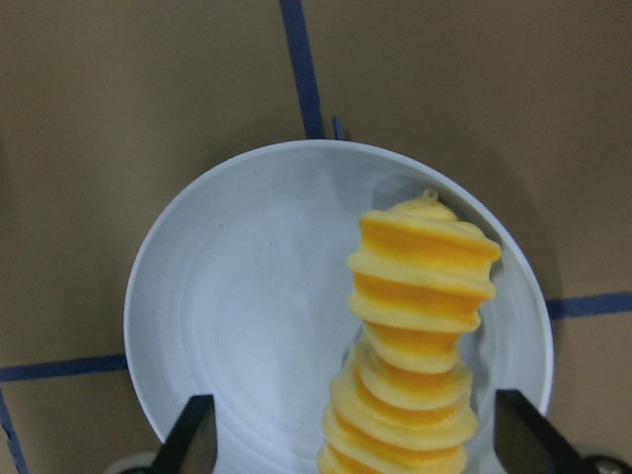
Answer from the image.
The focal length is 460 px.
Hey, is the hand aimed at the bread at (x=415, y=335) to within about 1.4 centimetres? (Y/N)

N

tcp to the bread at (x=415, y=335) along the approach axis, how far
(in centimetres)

2.2 centimetres

